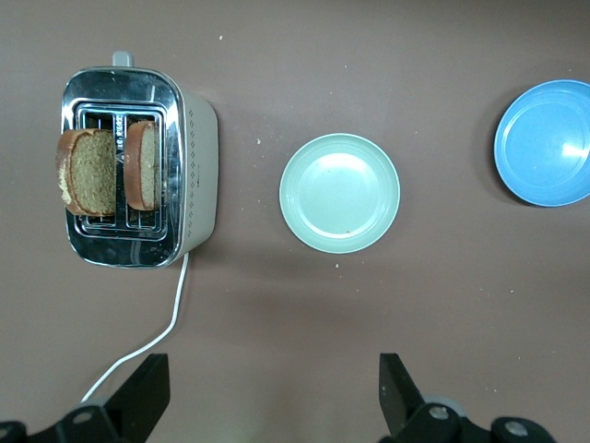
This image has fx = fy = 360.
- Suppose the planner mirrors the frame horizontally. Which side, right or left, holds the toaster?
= right
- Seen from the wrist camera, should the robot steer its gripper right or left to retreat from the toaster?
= right
